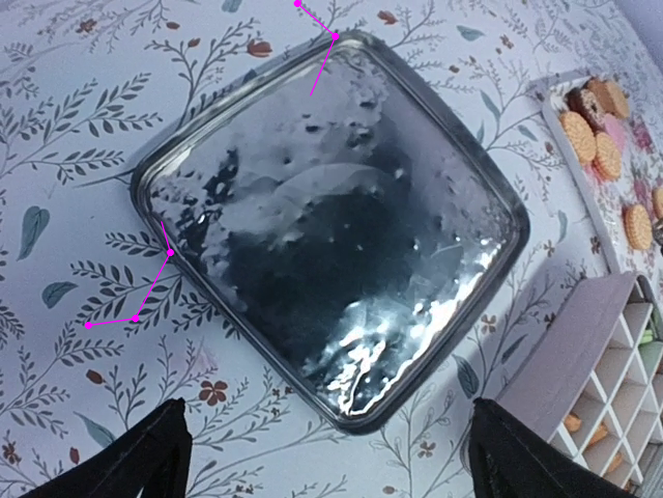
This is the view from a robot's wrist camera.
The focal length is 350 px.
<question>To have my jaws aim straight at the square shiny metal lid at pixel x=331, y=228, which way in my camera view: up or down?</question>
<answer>In image space, the end effector points at the square shiny metal lid at pixel x=331, y=228 after moving up.</answer>
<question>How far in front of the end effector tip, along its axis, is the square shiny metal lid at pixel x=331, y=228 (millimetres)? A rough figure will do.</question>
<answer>The axial distance from the jaws to the square shiny metal lid at pixel x=331, y=228 is 111 mm.</answer>
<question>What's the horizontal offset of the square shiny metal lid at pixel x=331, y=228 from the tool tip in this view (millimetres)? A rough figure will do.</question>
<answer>The left/right gap between the gripper fingers and the square shiny metal lid at pixel x=331, y=228 measures 1 mm right.</answer>
